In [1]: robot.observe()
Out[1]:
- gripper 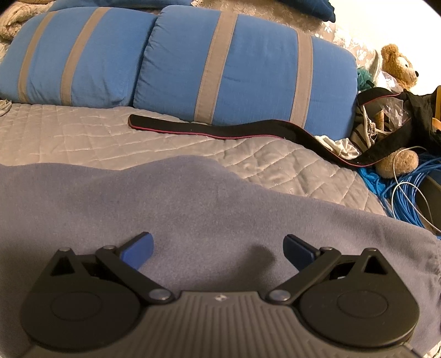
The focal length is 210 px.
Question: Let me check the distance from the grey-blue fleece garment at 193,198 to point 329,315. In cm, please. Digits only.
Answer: 14.9

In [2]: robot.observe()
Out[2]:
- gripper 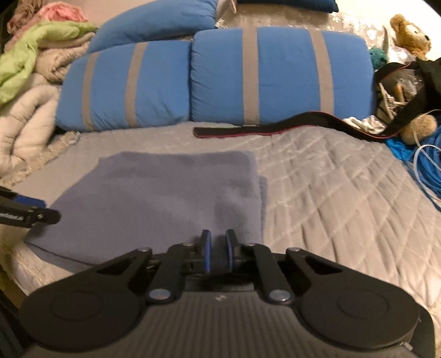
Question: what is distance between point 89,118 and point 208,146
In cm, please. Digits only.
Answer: 51.7

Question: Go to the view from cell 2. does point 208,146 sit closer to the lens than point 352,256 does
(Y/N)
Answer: N

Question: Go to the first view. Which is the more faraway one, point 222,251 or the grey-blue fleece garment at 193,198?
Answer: grey-blue fleece garment at 193,198

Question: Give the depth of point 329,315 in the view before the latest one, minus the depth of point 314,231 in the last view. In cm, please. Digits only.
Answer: -17.3

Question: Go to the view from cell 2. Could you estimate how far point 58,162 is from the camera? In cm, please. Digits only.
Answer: 48.3

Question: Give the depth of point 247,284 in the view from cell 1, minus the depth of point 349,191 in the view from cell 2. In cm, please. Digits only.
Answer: -13.6

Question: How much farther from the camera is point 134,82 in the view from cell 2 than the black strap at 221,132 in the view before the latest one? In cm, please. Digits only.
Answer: 16.8

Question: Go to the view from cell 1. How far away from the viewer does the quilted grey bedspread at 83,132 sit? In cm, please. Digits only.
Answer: 29.7

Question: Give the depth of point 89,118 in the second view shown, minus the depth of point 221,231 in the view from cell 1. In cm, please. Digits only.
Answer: 47.0

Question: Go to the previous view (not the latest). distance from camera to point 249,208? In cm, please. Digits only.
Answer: 18.3

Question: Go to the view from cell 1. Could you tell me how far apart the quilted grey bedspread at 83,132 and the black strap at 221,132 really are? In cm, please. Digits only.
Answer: 27.3

